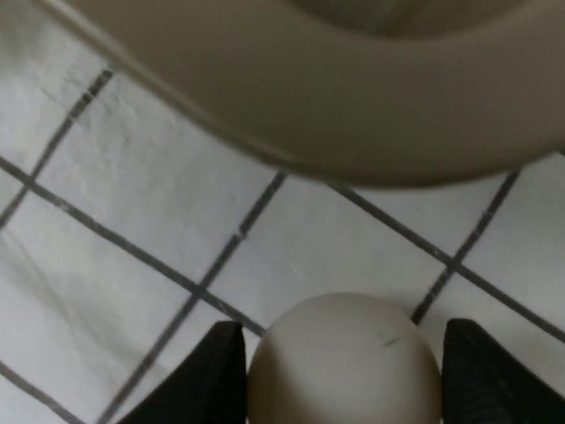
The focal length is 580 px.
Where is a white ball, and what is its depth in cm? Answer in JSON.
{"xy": [343, 379], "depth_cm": 9.7}
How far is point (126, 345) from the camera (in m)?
0.135
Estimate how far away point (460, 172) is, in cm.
5.1
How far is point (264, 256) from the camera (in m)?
0.137
